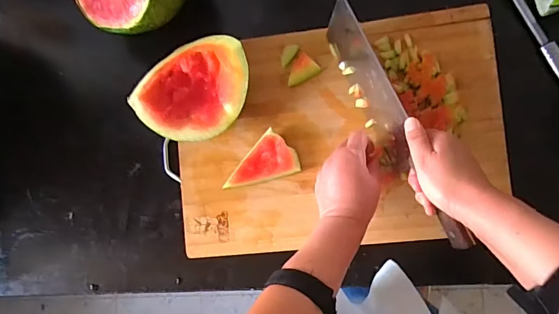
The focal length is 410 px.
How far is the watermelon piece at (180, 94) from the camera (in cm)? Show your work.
Edge pixels: (127, 97), (246, 97)
Actual size ≈ 15.3 cm
Size in pixels = 246 − 127 = 119 px
Distance from the camera = focal length × actual size / size in pixels = 410 × 15.3 / 119 = 52.7 cm
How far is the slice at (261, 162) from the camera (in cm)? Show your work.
Edge pixels: (273, 130), (223, 188)
Actual size ≈ 10.1 cm
Size in pixels = √((273 − 223)² + (188 − 130)²) = 77 px
Distance from the camera = focal length × actual size / size in pixels = 410 × 10.1 / 77 = 53.8 cm
